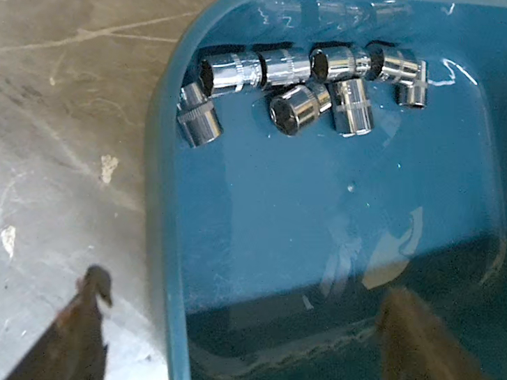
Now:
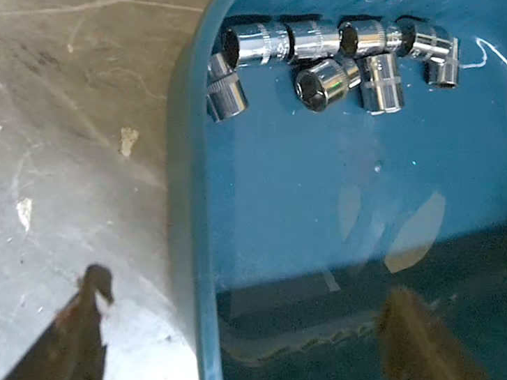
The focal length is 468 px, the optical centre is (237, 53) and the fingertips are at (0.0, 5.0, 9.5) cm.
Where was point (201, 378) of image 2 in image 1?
out of view
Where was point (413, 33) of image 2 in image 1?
[382, 57]
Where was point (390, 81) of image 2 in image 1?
[360, 105]
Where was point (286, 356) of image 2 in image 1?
[262, 373]
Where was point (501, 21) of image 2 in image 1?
[468, 44]
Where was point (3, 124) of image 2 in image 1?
out of view
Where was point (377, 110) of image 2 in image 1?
[348, 132]
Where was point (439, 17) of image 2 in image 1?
[407, 40]
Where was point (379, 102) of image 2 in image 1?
[350, 124]
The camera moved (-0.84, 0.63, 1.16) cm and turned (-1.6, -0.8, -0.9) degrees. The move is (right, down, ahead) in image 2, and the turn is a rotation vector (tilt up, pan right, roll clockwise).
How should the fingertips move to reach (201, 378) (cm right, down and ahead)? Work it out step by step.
Match in image 1: out of view, so can't triangulate
Depth by eye ≈ 12.6 cm
Right of the camera ≈ -1.0 cm
Down from the camera ≈ 8.2 cm
Offset = (right, down, depth) - fingertips = (-1.0, 8.2, 12.6) - (0.0, 5.0, 9.5) = (-1.0, 3.2, 3.1) cm
Would closing now pinch that exact spot? no
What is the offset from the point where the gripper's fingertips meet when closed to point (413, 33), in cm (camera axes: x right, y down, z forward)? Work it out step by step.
Match in image 1: (382, 57)
Lens distortion: small
With the camera's turn undone = (382, 57) rotated by (1.6, 0.8, 0.9) degrees = (389, 46)
Parallax in x = 389 - 413 = -24 px
Pixels from centre = 389 - 237 = 152 px
Depth = (focal length * move right - pixels from centre * move ahead) / parallax = (468 * (-0.84) - 152 * 1.16) / (-24) = (-393.12 - 176.32) / (-24) = -569.44 / (-24) = 23.7 cm
Right of the camera = (x - centre x) * depth / focal length = (413 - 237) * 23.7 / 468 = 8.9 cm
Down from the camera = (y - centre y) * depth / focal length = (33 - 53) * 23.7 / 468 = -1.0 cm
Offset = (right, down, depth) - fingertips = (8.9, -1.0, 23.7) - (0.0, 5.0, 9.5) = (8.9, -6.0, 14.2) cm
Would closing now pinch that exact spot? no
